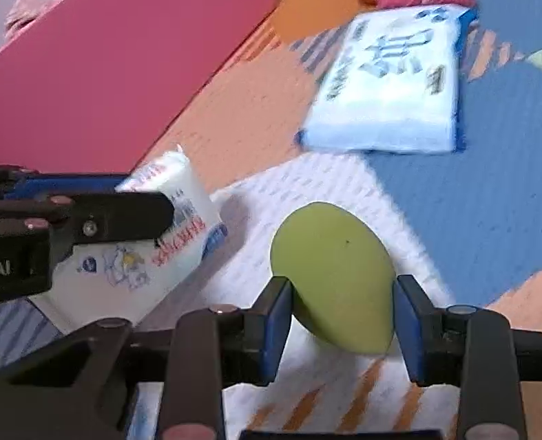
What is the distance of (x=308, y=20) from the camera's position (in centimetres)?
36.9

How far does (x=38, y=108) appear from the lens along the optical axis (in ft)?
0.77

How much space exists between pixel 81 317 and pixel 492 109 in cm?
21.6

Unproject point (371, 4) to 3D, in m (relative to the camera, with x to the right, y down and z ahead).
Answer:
(0.073, -0.162, 0.357)

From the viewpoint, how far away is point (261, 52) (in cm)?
35.4

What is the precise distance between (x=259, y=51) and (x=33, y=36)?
0.18 m

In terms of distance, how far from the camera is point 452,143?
23.0cm

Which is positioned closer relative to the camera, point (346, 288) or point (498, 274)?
point (346, 288)

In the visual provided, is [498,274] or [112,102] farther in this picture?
[112,102]

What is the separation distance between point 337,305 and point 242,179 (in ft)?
0.45

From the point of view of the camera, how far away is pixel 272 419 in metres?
0.17

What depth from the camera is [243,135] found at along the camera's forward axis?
0.29 meters

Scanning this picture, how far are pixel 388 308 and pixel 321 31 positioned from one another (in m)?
0.26

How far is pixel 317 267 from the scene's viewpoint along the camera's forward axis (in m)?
0.15

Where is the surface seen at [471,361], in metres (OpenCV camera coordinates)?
(0.032, 0.024, 0.077)

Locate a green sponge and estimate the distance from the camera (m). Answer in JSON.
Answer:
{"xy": [338, 276], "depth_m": 0.145}

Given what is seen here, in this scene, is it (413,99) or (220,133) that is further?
(220,133)

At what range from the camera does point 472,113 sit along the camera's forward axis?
24.5 cm
